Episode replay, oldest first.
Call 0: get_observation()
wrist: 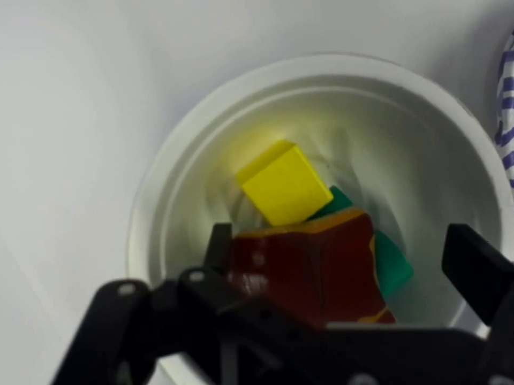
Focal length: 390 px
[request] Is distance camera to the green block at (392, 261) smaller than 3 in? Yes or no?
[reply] No.
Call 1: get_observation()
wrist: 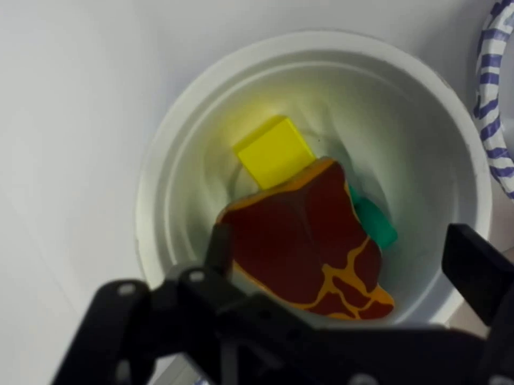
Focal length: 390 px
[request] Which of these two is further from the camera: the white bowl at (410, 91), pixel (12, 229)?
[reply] Pixel (12, 229).
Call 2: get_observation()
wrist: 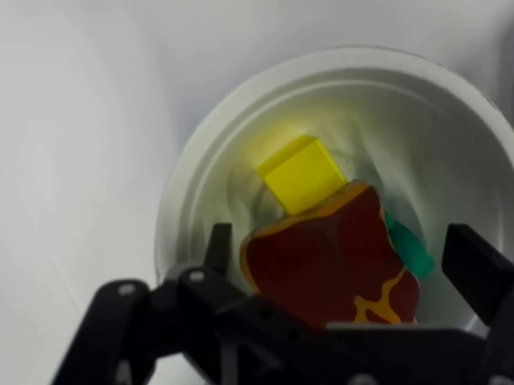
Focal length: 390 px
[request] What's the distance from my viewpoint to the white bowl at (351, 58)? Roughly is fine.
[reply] Approx. 5 in.
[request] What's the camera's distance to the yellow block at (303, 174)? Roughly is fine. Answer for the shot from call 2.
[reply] Approx. 7 in.
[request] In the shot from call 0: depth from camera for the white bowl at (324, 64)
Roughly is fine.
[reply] Approx. 5 in.
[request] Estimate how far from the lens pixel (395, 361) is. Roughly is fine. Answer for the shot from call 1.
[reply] Approx. 3 in.
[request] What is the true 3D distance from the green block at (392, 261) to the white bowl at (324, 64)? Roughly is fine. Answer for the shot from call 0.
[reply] Approx. 4 in.
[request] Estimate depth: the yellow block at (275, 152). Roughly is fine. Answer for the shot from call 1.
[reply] Approx. 7 in.
